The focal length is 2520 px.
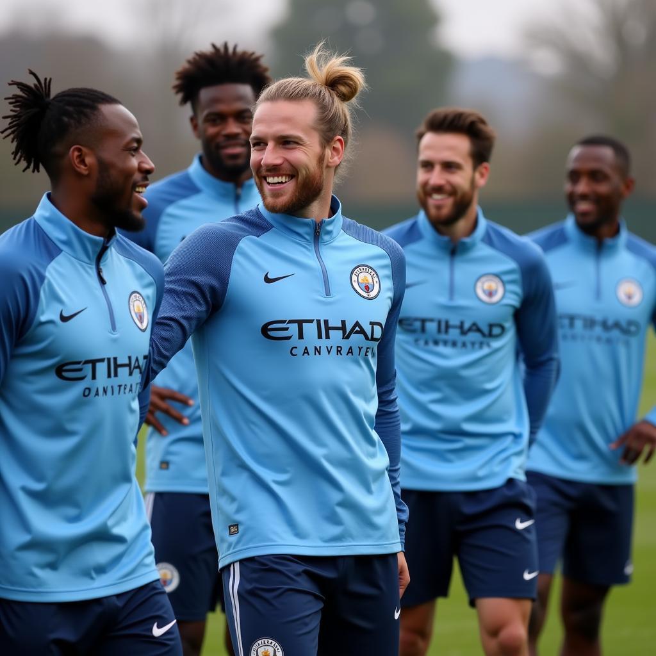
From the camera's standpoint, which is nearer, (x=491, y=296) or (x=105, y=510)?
(x=105, y=510)

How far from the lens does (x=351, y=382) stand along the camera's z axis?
7.34m

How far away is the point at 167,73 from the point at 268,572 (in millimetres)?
66645

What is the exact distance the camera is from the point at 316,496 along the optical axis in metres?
7.21

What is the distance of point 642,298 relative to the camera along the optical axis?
42.5 ft

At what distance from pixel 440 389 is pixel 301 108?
337cm

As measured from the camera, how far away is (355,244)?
785cm

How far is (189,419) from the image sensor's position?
412 inches

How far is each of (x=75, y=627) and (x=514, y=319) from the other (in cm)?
477

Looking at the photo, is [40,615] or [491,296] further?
[491,296]

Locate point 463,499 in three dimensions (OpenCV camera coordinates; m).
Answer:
(0.57, 0.72, 10.59)

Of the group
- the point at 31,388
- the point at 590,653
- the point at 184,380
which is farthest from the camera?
the point at 590,653

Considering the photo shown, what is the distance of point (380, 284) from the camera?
7.75m

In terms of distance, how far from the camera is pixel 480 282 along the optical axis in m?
10.9

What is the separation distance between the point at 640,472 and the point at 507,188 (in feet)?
159

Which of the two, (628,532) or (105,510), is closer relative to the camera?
(105,510)

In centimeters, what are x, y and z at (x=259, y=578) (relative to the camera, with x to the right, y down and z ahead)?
(-19, 70, 707)

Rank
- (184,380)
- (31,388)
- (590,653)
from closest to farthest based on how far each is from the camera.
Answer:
(31,388) < (184,380) < (590,653)

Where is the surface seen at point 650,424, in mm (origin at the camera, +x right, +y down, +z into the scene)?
(1619, 484, 12625)

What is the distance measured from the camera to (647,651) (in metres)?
13.4

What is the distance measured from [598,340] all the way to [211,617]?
13.3 feet

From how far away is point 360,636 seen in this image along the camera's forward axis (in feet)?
24.2

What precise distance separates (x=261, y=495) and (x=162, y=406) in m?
3.26
